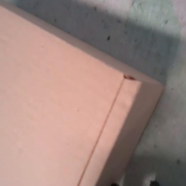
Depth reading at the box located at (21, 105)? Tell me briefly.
I'd estimate 9.9 cm.
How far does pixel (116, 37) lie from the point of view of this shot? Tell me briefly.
Depth: 11.0 cm.
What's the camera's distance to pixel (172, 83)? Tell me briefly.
Around 8.8 cm.
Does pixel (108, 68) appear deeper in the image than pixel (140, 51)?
no
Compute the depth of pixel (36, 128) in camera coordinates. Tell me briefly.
The depth is 9.1 cm.
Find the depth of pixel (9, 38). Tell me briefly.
Maybe 10.8 cm.
